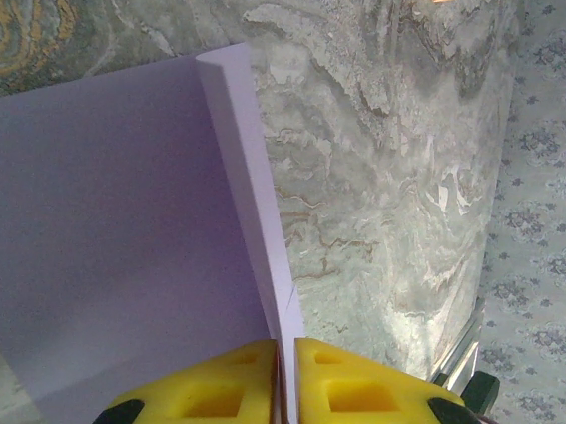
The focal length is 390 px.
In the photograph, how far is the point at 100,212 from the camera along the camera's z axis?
0.10 metres

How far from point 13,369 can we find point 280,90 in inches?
4.63

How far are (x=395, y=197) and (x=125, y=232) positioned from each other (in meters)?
0.19

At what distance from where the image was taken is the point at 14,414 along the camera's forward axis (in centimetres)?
9.2

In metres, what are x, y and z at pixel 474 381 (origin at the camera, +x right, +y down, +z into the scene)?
(0.294, 0.260, 0.598)

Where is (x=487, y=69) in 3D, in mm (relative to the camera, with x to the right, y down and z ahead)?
(195, -136, 372)

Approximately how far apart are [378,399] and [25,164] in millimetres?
86

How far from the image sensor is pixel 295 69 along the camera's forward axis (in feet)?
0.50

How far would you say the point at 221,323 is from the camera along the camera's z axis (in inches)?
5.29

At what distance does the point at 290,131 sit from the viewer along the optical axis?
0.16 m

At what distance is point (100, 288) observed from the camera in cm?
10.1

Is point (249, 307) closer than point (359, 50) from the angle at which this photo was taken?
Yes

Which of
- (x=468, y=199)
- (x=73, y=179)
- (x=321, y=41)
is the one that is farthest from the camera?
(x=468, y=199)

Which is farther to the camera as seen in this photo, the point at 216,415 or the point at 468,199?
the point at 468,199

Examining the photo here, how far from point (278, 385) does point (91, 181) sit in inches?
2.51

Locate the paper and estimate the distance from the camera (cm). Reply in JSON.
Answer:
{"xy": [104, 222], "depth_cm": 9.7}

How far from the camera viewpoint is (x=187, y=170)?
113mm

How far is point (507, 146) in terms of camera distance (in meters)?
0.57
